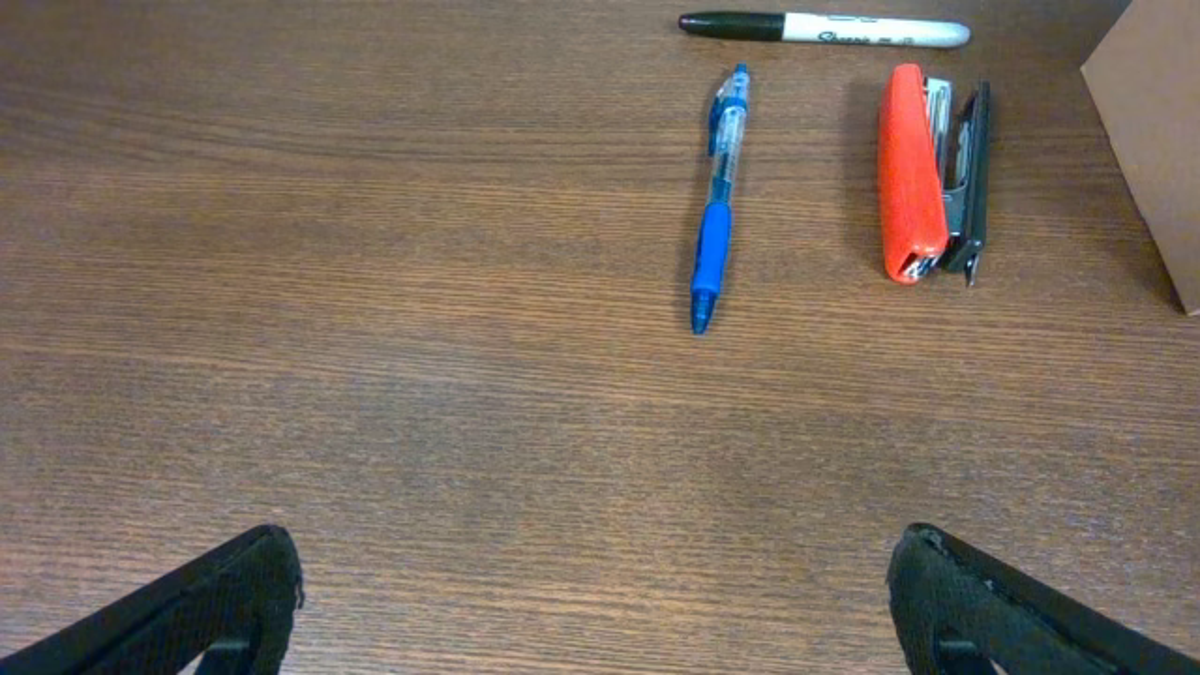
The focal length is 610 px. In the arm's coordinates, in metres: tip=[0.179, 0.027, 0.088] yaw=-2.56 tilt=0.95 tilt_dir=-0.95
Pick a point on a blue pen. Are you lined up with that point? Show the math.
Blue pen: pixel (726, 115)
Going straight down, the gripper lands at: (616, 609)
Offset right in the picture ≈ 0.048 m
Offset up in the picture ≈ 0.199 m
Picture right, in the arm's axes = (cos(yaw), sin(yaw)) = (cos(-2.56), sin(-2.56)) = (-0.836, -0.549)
Picture up, in the arm's axes = (-sin(yaw), cos(yaw)) = (0.549, -0.836)
Move = offset right · picture right + offset up · picture up = 0.048 · (-0.836, -0.549) + 0.199 · (0.549, -0.836) = (0.069, -0.193) m
Goal = tip + move = (0.179, 0.027) + (0.069, -0.193) = (0.248, -0.166) m
Length of the move = √(0.069² + (-0.193)²) = 0.205 m
Lined up (within 0.02 m)? 0.205 ≥ 0.02, so no
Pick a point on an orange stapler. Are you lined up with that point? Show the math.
Orange stapler: pixel (930, 190)
Going straight down, the gripper lands at: (616, 609)
Offset right in the picture ≈ 0.118 m
Offset up in the picture ≈ 0.141 m
Picture right, in the arm's axes = (cos(yaw), sin(yaw)) = (cos(-2.56), sin(-2.56)) = (-0.836, -0.549)
Picture up, in the arm's axes = (-sin(yaw), cos(yaw)) = (0.549, -0.836)
Move = offset right · picture right + offset up · picture up = 0.118 · (-0.836, -0.549) + 0.141 · (0.549, -0.836) = (-0.021, -0.183) m
Goal = tip + move = (0.179, 0.027) + (-0.021, -0.183) = (0.158, -0.156) m
Length of the move = √((-0.021)² + (-0.183)²) = 0.184 m
Lined up (within 0.02 m)? 0.184 ≥ 0.02, so no
